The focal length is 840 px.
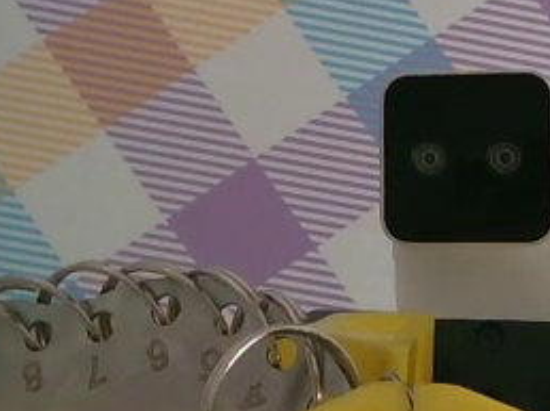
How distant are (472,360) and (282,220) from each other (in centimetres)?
51.7

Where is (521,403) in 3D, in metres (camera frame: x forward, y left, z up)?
(0.177, -0.052, -0.042)

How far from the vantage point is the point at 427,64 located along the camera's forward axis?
2.200ft

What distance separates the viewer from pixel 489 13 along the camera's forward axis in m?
0.660

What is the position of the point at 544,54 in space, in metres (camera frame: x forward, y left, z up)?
(0.658, -0.221, 0.123)

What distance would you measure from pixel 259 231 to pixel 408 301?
49.9cm

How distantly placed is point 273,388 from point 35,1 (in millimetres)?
628

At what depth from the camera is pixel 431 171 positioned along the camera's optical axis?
0.654 feet

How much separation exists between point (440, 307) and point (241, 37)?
516 millimetres

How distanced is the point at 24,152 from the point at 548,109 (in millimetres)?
585

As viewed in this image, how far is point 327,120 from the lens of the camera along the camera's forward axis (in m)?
0.685

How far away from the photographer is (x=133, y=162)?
0.705 meters

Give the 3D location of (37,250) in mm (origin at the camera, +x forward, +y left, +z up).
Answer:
(719, 188, -34)

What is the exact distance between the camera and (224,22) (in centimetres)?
68.6

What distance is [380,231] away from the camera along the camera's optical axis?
0.690 metres

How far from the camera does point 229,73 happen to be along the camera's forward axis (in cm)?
69.0

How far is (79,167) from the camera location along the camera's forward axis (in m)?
0.710

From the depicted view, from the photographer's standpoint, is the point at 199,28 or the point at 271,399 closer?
the point at 271,399

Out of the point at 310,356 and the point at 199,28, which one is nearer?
the point at 310,356

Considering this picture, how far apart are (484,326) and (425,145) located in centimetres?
4.5
